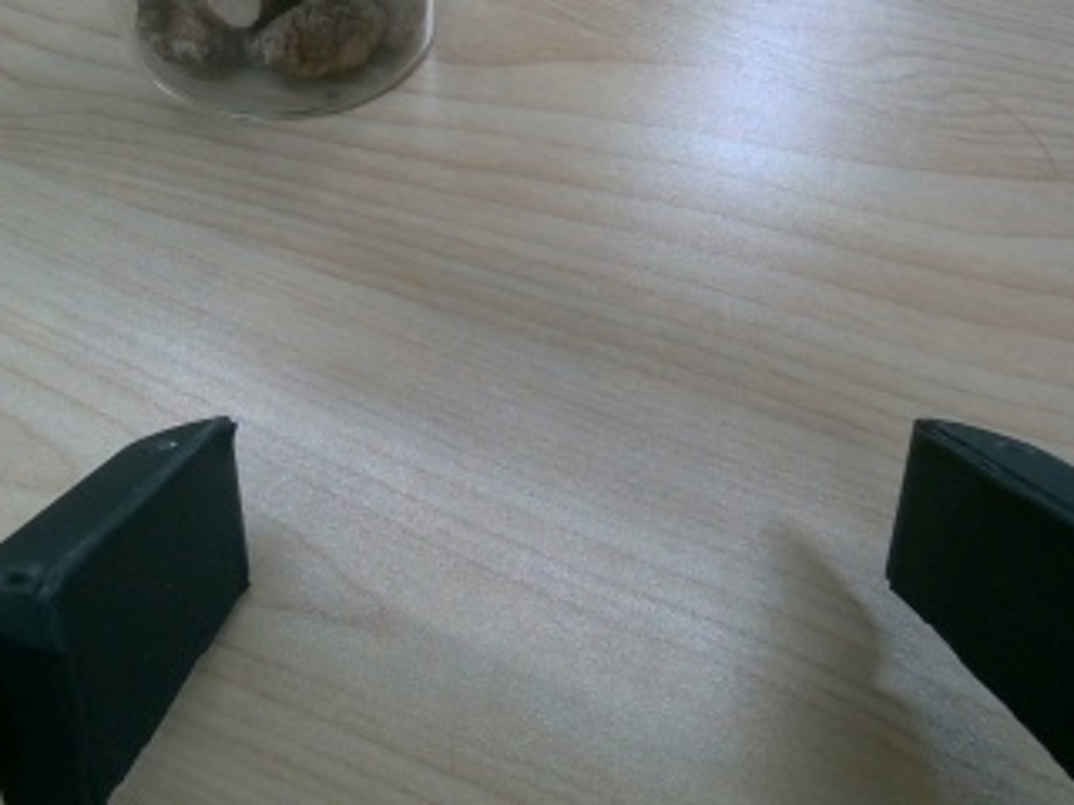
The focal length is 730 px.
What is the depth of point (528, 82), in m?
0.15
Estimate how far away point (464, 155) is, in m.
0.14
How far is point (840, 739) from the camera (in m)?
0.09
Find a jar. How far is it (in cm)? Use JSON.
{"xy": [273, 58], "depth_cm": 13.0}
